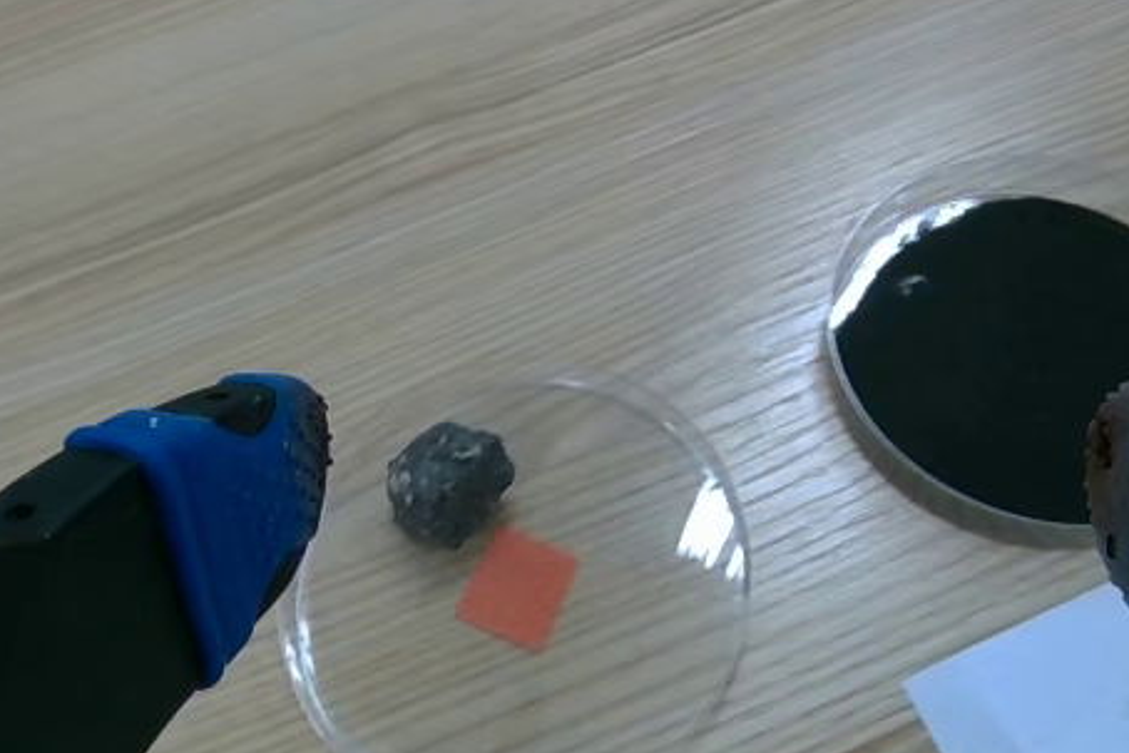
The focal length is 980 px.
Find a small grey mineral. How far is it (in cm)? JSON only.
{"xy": [446, 480], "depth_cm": 18.3}
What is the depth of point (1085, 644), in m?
0.178
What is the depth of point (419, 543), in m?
0.198
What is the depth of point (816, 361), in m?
0.210
